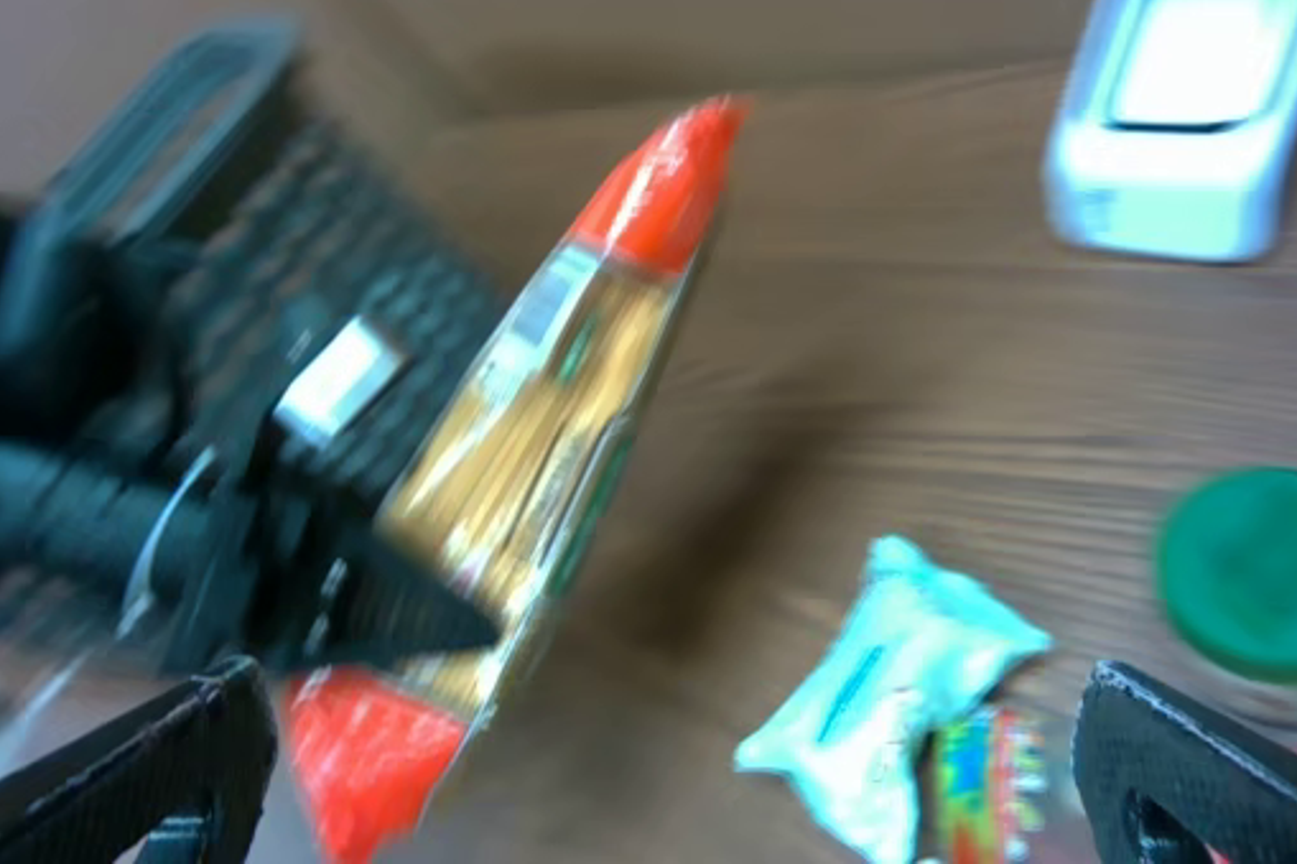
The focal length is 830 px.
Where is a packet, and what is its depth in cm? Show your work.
Position in the image: (936, 638)
Opposite edges: (814, 817), (972, 579)
Span in the image = √((972 - 814)² + (817 - 579)²) = 286 px
Physical span ≈ 11.9 cm
Depth = focal length × physical span / span in the image = 830 × 11.9 / 286 = 34.5 cm
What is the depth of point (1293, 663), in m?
0.242
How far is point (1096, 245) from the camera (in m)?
0.439
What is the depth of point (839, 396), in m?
0.482
